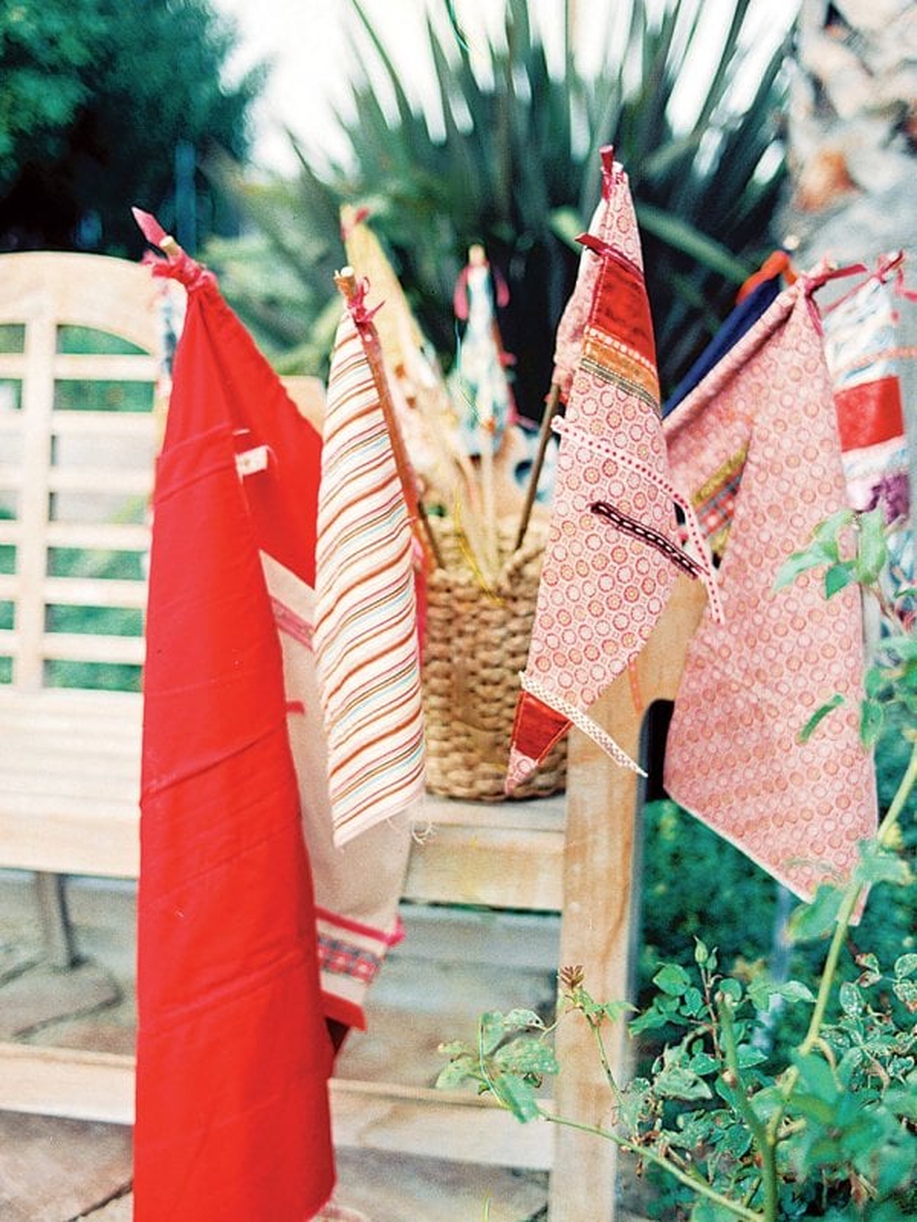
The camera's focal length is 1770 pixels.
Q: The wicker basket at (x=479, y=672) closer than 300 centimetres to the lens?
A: Yes.
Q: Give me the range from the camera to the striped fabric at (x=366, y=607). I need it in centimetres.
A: 110.8 centimetres.
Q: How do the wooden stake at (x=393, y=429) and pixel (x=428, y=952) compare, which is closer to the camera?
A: The wooden stake at (x=393, y=429).
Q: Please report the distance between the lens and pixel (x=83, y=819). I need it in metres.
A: 1.304 metres.
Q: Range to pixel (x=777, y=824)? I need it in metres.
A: 1.169 metres.
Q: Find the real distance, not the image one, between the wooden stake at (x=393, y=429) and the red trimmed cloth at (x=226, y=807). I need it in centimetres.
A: 27.2 centimetres.
